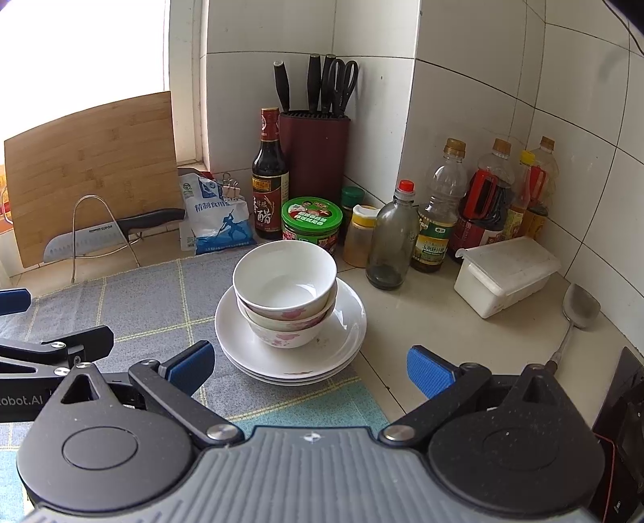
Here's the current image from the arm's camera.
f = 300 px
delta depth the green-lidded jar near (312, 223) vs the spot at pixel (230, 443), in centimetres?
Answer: 42.7 cm.
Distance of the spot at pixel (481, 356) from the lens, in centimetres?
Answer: 37.5 cm.
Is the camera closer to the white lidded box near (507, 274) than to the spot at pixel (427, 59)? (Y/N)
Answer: N.
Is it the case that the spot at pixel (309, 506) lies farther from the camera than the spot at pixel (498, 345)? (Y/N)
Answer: N.
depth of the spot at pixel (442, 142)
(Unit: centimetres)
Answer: 42.8 cm.
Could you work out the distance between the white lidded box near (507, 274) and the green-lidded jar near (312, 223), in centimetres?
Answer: 33.0 cm.
